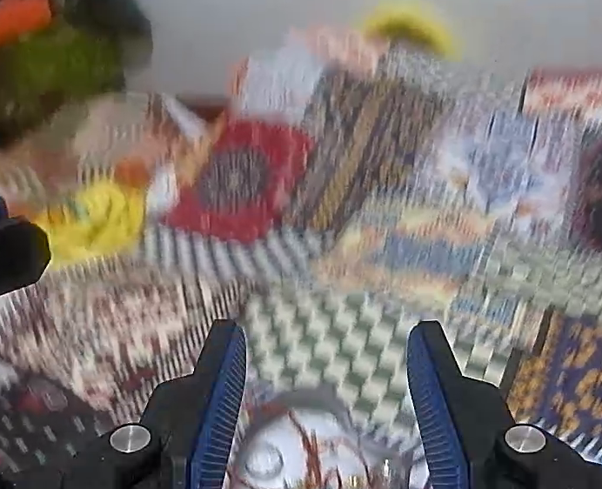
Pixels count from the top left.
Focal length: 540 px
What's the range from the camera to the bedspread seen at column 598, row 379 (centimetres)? 33.9 centimetres.
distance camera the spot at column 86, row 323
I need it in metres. 0.424 metres.
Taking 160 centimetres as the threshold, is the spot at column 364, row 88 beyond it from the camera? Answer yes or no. No.
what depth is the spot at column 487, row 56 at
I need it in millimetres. 1394 millimetres.
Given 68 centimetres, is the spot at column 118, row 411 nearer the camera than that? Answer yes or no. Yes.
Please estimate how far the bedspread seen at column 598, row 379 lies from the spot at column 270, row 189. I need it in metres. 0.476 metres.
